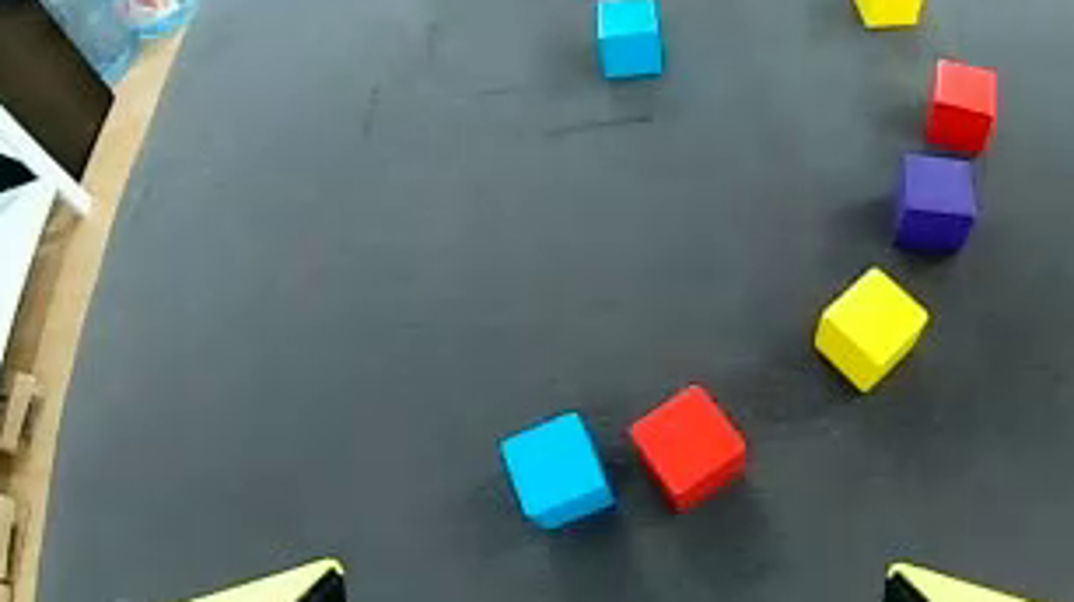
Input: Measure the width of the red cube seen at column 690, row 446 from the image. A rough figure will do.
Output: Best guess: 3 cm.
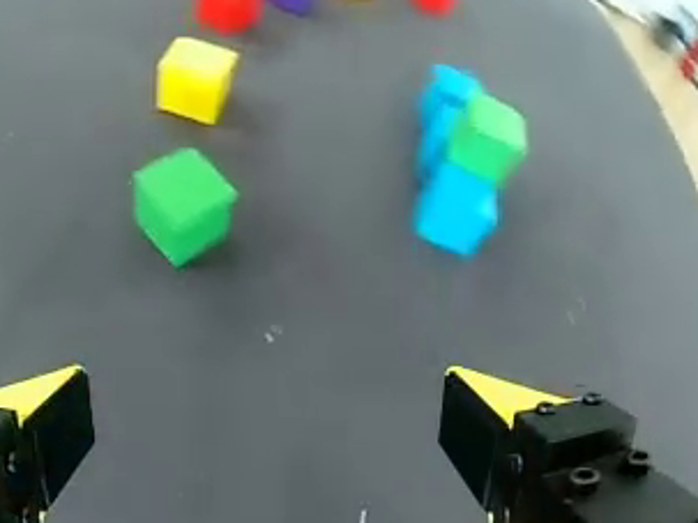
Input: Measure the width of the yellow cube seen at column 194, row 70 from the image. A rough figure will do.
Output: Best guess: 4 cm.
